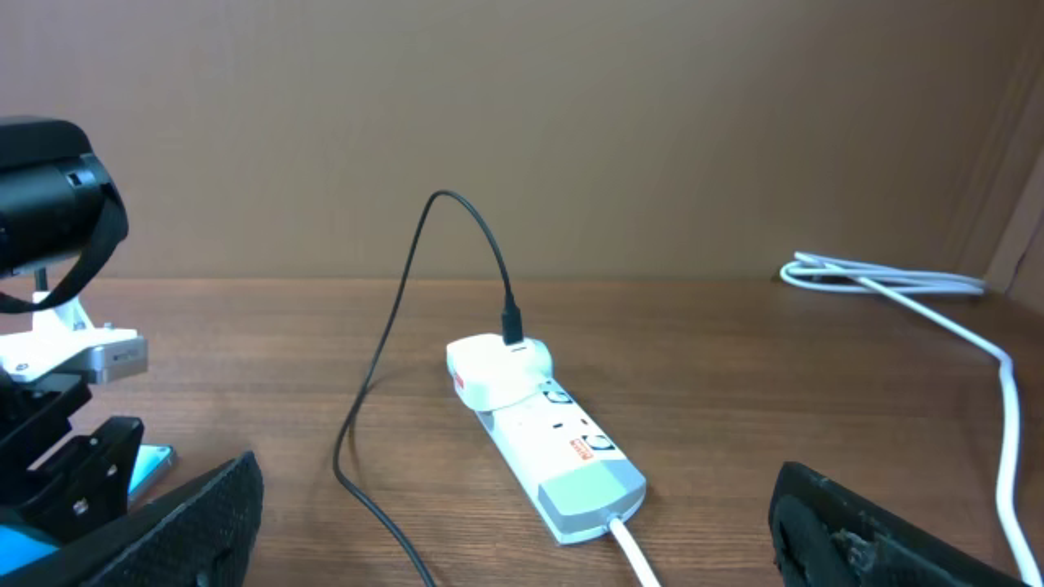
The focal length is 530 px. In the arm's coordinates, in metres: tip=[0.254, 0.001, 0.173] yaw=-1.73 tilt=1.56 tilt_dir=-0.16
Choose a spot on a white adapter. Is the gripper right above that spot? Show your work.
White adapter: pixel (498, 367)
Spot straight below the gripper: below the picture
Error right in the picture ≈ -0.013 m
Error up in the picture ≈ 0.241 m
Picture right, in the arm's axes = (cos(yaw), sin(yaw)) = (cos(-1.73), sin(-1.73)) = (-0.159, -0.987)
Picture up, in the arm's axes = (-sin(yaw), cos(yaw)) = (0.987, -0.159)
Move = error right × picture right + error up × picture up = -0.013 × (-0.159, -0.987) + 0.241 × (0.987, -0.159) = (0.240, -0.025) m
Goal = tip + move = (0.254, 0.001) + (0.240, -0.025) = (0.494, -0.024) m
Distance to move = √(0.240² + (-0.025)²) = 0.241 m
Lined up (within 0.02 m)? 0.241 ≥ 0.02, so no
